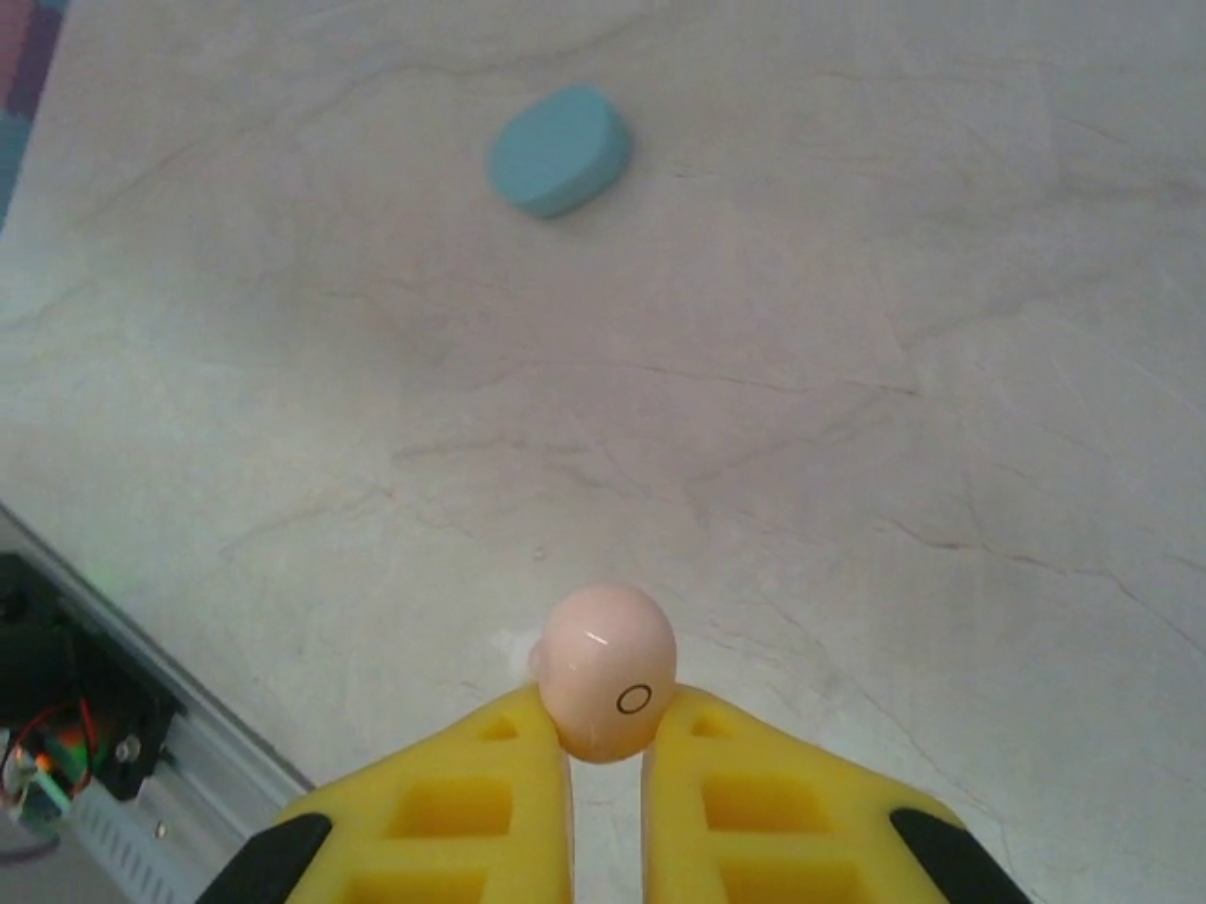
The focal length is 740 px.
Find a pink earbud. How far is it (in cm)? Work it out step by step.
Pixel: (607, 695)
Opposite edges: (581, 589), (636, 753)
Apparent span = √((636 − 581)² + (753 − 589)²) = 173 px
Physical span ≈ 1.9 cm
Distance from the camera = focal length × physical span ÷ apparent span = 740 × 1.9 ÷ 173 = 8.1 cm
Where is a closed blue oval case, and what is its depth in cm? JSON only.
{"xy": [560, 149], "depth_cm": 30.1}
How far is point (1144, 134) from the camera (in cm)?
23.3
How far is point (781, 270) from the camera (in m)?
0.282
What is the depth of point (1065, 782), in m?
0.230
